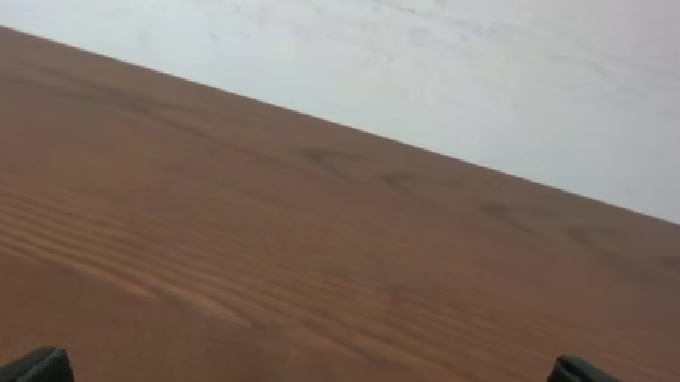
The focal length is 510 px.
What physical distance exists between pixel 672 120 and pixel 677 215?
0.430 ft

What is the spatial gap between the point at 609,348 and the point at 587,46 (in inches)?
13.23

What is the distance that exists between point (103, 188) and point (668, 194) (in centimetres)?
64.6

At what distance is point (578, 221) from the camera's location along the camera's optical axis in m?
0.58

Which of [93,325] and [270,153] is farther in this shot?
[270,153]

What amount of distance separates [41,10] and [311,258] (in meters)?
0.48

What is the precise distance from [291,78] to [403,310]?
1.134 ft

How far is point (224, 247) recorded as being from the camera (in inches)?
14.82

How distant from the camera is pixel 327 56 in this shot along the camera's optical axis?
0.60 metres

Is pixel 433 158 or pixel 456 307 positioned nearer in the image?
pixel 456 307

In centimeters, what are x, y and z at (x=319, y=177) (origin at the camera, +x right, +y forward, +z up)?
(-2.1, 50.4, 1.3)

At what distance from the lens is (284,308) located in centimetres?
34.2

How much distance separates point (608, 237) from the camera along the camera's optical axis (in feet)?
1.87

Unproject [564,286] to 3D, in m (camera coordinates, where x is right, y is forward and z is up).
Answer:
(0.196, 0.462, -0.084)

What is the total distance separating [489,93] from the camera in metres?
0.61

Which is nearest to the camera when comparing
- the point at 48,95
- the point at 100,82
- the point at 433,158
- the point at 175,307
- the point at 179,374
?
the point at 179,374

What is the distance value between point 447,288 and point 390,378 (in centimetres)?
11.6

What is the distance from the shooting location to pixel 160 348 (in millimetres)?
287

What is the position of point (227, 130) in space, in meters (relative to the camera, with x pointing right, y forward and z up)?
(-0.119, 0.536, 0.064)

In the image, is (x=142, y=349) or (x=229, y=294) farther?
(x=229, y=294)

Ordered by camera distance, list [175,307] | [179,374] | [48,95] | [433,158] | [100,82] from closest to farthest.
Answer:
[179,374] → [175,307] → [48,95] → [100,82] → [433,158]

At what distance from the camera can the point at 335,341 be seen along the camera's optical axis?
1.081ft

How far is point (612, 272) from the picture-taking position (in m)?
0.51
